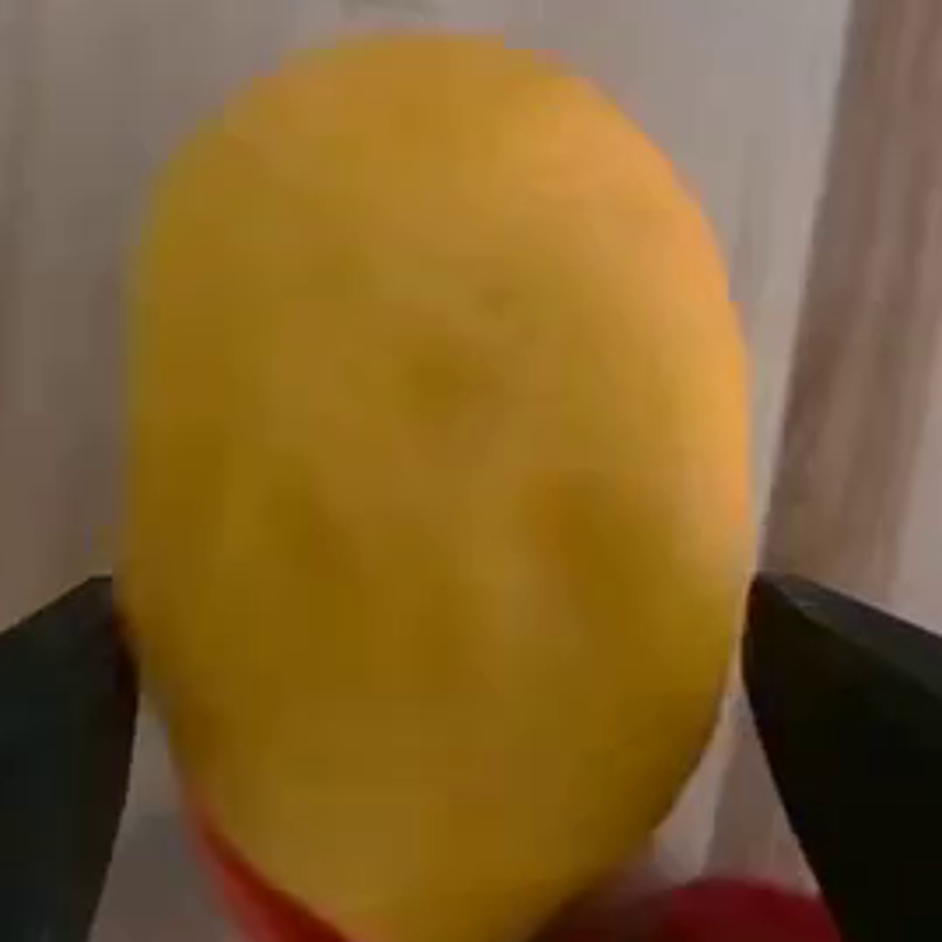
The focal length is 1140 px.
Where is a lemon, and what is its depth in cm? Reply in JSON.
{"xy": [435, 481], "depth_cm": 8.6}
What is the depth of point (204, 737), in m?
0.094
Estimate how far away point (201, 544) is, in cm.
9.0
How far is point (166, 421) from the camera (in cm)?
9.1
